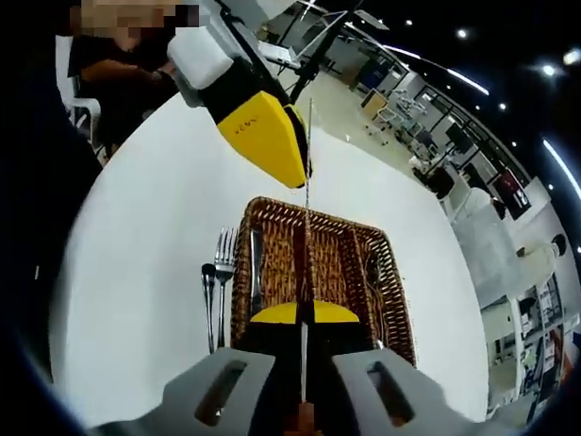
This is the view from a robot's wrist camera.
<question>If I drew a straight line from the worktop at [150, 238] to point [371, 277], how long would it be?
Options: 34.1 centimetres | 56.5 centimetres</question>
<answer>34.1 centimetres</answer>
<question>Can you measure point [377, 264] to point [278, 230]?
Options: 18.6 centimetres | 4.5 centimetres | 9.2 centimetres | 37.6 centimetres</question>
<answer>18.6 centimetres</answer>
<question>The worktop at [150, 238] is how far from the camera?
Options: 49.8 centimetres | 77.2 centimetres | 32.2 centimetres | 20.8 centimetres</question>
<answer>20.8 centimetres</answer>
